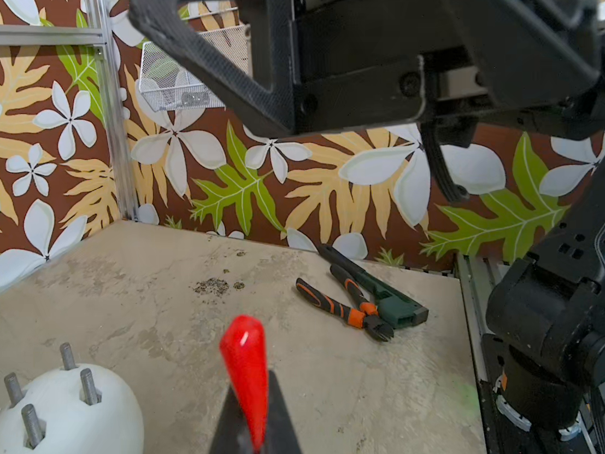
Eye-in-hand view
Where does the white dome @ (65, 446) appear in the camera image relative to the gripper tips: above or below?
below
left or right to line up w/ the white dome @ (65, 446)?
left
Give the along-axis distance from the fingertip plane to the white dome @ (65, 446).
0.088m
